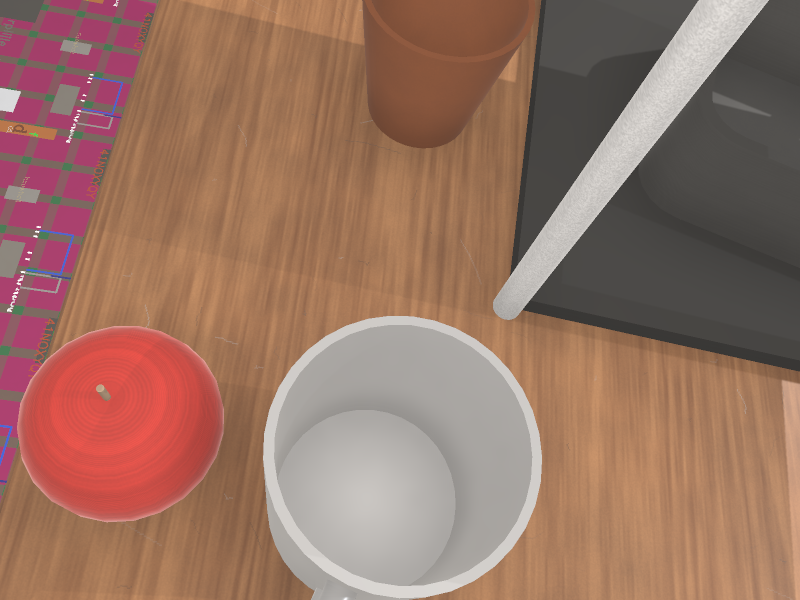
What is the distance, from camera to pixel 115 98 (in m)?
1.071

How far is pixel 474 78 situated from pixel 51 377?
0.688 ft

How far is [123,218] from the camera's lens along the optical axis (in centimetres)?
33.6

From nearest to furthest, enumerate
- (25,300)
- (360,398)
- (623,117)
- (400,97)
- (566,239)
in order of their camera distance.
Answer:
1. (623,117)
2. (566,239)
3. (360,398)
4. (400,97)
5. (25,300)

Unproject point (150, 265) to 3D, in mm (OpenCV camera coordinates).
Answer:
(-114, -16, 329)

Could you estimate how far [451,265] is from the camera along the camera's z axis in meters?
0.353

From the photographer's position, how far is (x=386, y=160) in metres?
0.372

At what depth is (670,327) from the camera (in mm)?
345

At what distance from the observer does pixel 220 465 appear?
0.979 feet

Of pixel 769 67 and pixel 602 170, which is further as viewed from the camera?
pixel 769 67

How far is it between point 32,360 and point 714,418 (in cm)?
82.4

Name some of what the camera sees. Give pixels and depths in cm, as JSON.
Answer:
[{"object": "cup", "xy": [432, 83], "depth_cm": 32.0}]

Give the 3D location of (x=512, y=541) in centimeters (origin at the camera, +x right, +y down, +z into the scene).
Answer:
(3.1, 6.8, 20.2)

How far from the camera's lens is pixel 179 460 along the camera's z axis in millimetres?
246

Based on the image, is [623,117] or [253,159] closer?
[623,117]

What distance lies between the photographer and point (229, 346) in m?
0.319

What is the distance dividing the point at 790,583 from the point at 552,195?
20.7 cm

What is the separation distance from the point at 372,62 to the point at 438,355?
163mm
